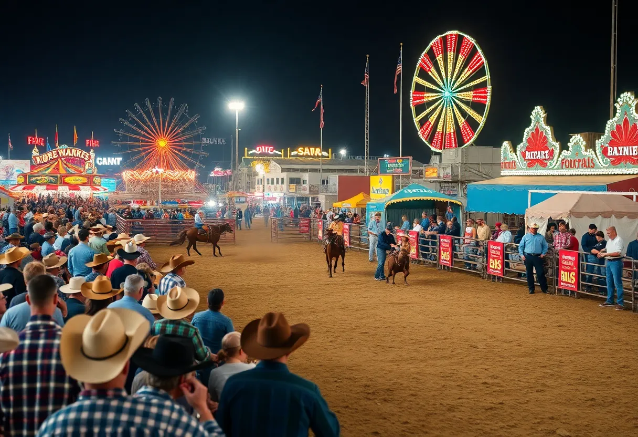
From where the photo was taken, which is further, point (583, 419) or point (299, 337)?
point (583, 419)

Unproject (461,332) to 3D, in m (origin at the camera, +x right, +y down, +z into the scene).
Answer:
(2.57, 2.05, 10.15)

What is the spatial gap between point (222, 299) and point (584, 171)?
19423 mm

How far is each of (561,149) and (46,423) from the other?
23475mm

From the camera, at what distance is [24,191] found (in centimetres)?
6162

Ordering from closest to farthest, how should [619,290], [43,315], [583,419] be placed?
1. [43,315]
2. [583,419]
3. [619,290]

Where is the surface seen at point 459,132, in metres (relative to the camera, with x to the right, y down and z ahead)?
(8.06, -4.96, 32.28)

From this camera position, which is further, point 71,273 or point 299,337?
point 71,273

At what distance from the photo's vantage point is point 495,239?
57.9ft

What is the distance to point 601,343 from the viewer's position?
9328mm

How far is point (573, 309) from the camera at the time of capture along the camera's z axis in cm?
1213

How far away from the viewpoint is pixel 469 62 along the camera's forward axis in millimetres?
28000

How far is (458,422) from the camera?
20.0 ft

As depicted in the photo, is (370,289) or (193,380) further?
(370,289)

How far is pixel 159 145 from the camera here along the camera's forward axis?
168 ft

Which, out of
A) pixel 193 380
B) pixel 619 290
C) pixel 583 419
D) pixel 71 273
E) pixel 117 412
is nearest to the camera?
pixel 117 412

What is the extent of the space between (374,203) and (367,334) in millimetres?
16384

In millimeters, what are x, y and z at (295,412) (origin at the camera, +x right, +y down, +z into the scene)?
(-128, 1040, 3016)

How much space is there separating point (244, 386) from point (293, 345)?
361 millimetres

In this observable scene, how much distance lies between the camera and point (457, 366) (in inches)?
318

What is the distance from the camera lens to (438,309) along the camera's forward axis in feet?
39.9

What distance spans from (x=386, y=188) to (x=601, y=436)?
2453cm

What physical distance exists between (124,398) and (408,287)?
523 inches
